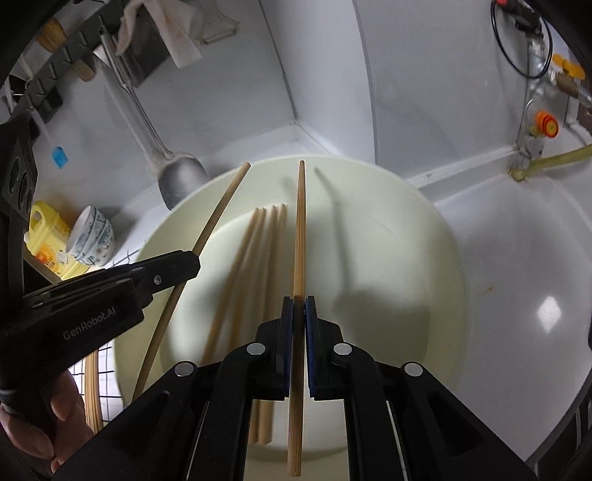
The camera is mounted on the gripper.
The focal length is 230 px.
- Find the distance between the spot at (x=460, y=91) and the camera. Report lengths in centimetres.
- ~14 centimetres
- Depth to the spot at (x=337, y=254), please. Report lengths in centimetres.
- ~21 centimetres
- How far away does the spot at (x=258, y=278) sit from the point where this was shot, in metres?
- ~0.21 metres
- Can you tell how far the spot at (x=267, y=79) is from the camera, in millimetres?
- ~311 millimetres
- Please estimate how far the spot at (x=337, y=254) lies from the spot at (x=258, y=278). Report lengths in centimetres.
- ~8 centimetres
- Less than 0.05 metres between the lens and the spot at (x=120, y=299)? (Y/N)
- N
